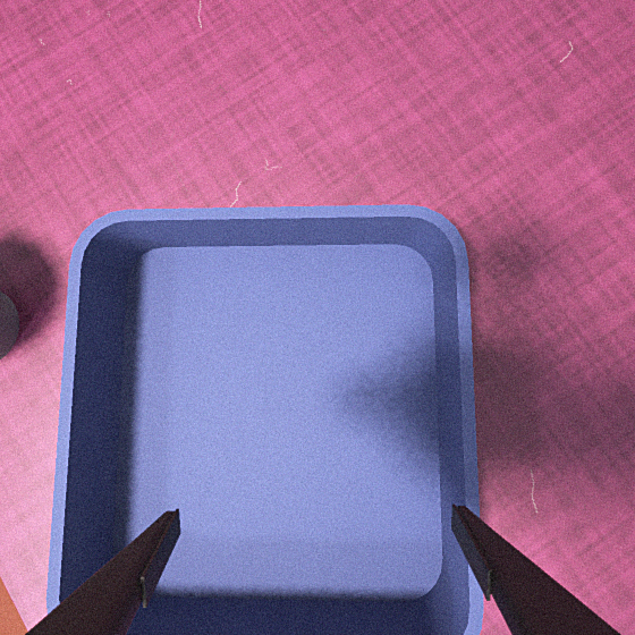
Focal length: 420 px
camera to pixel (54, 391) distance pls
Use centimetres.
It's 27.6 centimeters away.
camera to the bin seen at (272, 417) distance pls
Use centimetres.
It's 26.5 centimeters away.
camera to pixel (251, 447) distance pls
Use centimetres.
It's 26.4 centimeters away.
camera to pixel (209, 446) distance pls
Use centimetres.
It's 26.5 centimeters away.
camera to pixel (353, 276) distance pls
Use centimetres.
It's 27.4 centimeters away.
camera to pixel (331, 338) distance pls
Use centimetres.
It's 27.0 centimeters away.
Please tell me the depth of pixel (319, 15) as seen from the camera. Use centimetres.
30.0 centimeters from the camera.
How far back from the lens is pixel (344, 355), in centimetres?
Pixel (344, 355) sits about 26.8 centimeters away.
